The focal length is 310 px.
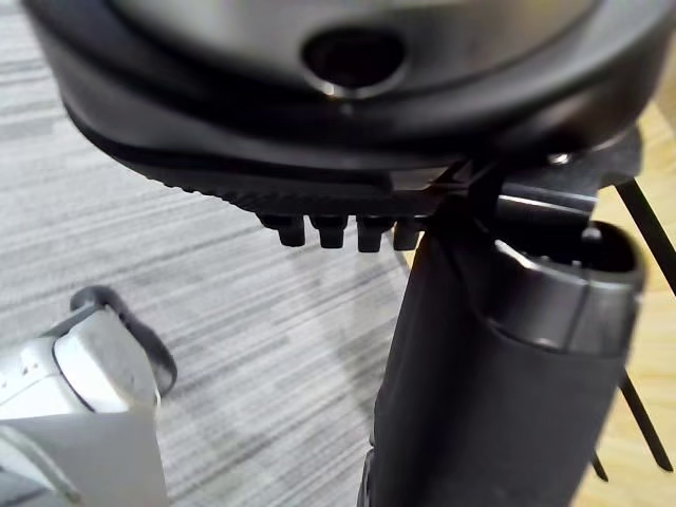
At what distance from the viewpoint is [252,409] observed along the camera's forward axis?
1.878 ft

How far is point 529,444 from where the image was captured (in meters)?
0.053

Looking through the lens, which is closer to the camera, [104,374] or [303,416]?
[104,374]

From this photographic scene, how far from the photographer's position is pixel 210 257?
0.583 metres

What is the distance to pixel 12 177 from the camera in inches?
19.29

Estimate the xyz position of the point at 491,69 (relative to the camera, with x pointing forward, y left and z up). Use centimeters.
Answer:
(4.3, -1.9, 2.7)

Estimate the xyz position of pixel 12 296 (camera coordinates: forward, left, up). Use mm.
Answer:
(462, 508, -37)

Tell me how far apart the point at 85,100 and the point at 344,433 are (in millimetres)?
677

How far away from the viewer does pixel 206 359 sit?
0.554 meters

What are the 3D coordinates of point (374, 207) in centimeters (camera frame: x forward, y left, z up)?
(7.8, -0.6, 1.6)

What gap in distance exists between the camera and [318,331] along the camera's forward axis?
2.115 feet

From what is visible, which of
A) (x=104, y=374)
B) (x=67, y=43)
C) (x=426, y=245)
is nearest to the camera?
(x=67, y=43)

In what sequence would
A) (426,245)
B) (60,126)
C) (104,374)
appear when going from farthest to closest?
(60,126)
(104,374)
(426,245)

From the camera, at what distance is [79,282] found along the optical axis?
497mm

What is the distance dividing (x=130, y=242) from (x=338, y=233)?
0.556 metres

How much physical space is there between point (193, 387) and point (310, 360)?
0.207 m

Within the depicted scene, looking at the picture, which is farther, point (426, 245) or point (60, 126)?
point (60, 126)

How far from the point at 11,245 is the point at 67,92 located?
0.635m

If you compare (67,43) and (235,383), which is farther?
(235,383)

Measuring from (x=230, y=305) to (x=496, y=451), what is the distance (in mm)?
586

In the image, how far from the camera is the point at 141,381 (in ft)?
0.914

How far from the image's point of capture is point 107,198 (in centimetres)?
53.6

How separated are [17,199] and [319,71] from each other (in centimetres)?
69.1
